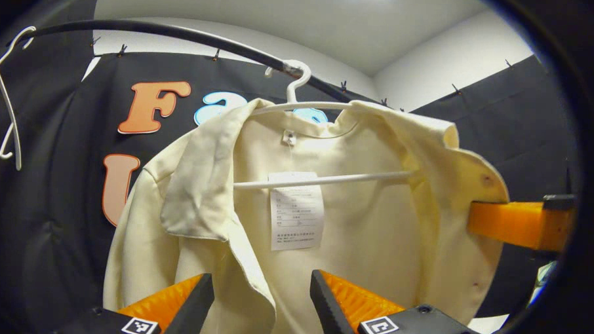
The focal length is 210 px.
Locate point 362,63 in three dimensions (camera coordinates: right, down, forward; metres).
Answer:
(0.890, -1.501, 2.298)

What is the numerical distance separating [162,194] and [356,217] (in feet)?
0.743

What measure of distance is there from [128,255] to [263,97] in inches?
37.33

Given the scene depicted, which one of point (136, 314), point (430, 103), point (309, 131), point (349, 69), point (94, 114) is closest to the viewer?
point (136, 314)

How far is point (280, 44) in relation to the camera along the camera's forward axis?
74.45 inches

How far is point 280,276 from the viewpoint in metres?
0.195

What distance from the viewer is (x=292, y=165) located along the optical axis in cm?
24.9

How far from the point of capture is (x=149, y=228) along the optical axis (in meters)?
0.171

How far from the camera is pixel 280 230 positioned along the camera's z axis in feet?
0.695

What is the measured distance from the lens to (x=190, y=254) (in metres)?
0.157

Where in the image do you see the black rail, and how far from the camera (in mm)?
(183, 36), 179 mm

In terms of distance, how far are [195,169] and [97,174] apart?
0.721 meters

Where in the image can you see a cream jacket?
[367, 229]

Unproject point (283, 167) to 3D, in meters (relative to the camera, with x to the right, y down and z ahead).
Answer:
(-0.016, 0.000, 0.245)

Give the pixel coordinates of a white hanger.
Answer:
(292,93)

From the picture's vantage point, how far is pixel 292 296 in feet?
0.616

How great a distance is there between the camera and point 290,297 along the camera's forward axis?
0.613ft

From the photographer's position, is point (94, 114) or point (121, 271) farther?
point (94, 114)

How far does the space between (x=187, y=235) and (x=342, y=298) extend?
0.460ft

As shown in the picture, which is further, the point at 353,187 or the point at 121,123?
the point at 121,123
